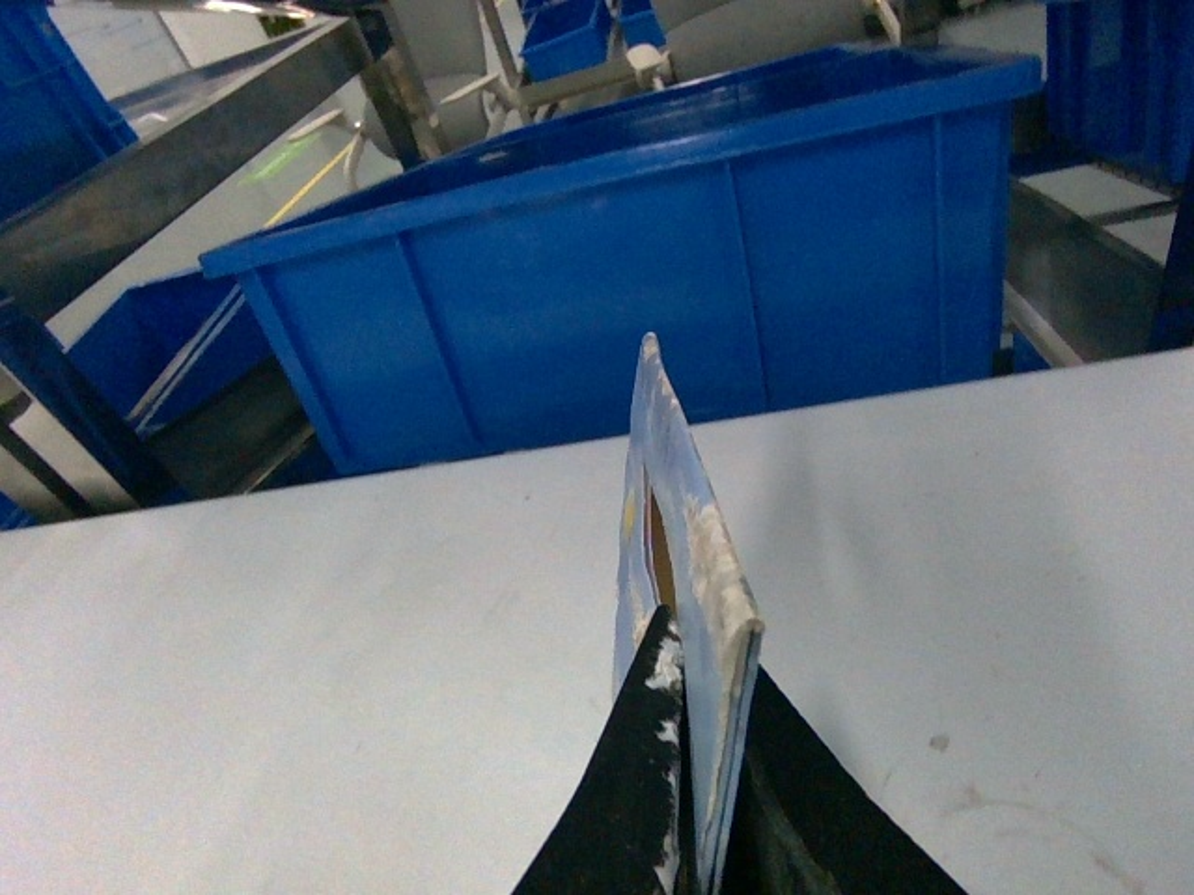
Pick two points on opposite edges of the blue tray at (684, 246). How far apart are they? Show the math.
True size ≈ 43.4 cm
Edges: (258, 313), (1007, 197)
Size in pixels = sqrt((1007 - 258)^2 + (313 - 197)^2) = 758 px
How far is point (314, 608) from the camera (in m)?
0.37
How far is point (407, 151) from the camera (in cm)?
100.7
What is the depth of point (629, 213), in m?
0.40
